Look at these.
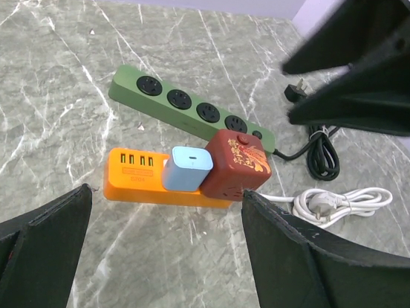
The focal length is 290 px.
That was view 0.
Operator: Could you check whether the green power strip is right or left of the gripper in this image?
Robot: left
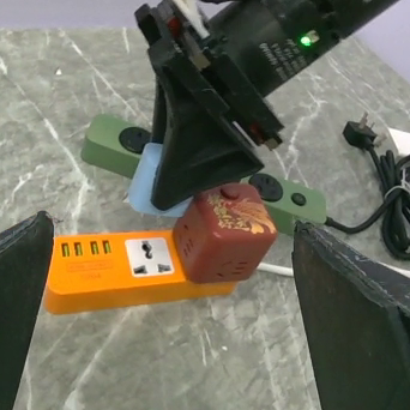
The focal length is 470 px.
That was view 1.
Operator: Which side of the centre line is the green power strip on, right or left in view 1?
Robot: right
